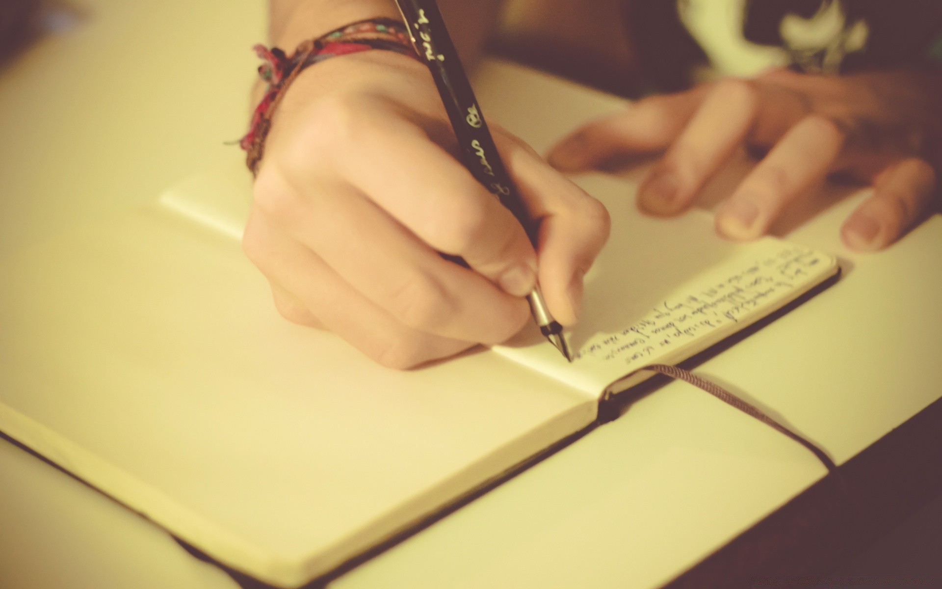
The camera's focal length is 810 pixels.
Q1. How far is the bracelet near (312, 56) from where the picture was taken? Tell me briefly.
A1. Roughly 28.1 centimetres.

